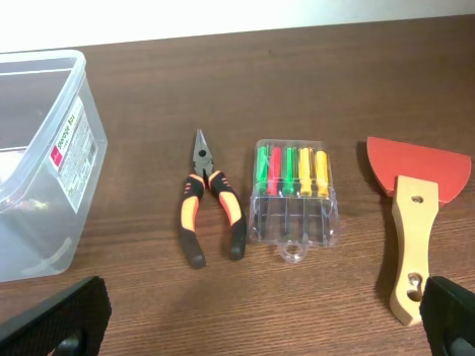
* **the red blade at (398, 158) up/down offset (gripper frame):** down by 0.05 meters
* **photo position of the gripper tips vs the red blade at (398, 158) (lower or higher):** lower
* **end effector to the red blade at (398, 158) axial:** 0.23 meters
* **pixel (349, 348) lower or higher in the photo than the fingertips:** lower
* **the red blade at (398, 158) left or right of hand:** right
